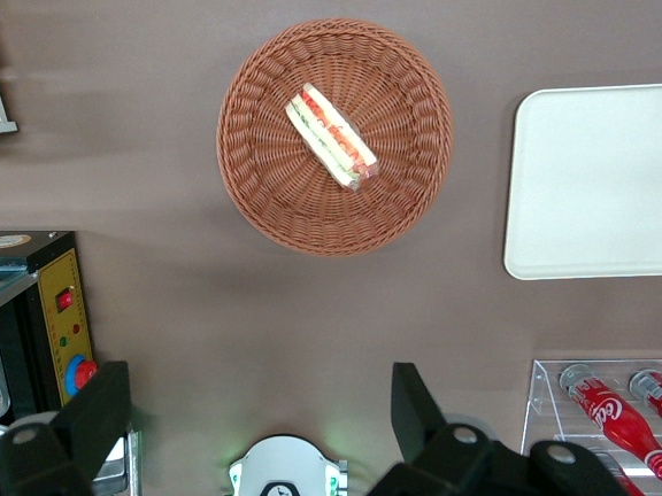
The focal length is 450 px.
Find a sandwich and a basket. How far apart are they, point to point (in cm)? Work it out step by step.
Sandwich: at (331, 136), depth ≈ 50.9 cm
Basket: at (261, 191), depth ≈ 61.1 cm
Gap across the image ≈ 10.4 cm
Depth gap = 61.1 − 50.9 = 10.2 cm
Straight-line distance = √(gap across the image² + depth gap²) = √(10.4² + 10.2²) = 14.6 cm
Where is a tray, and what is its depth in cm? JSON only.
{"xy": [587, 186], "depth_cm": 61.0}
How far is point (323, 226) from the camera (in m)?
0.619
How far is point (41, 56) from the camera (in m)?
0.593
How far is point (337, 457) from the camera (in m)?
0.766
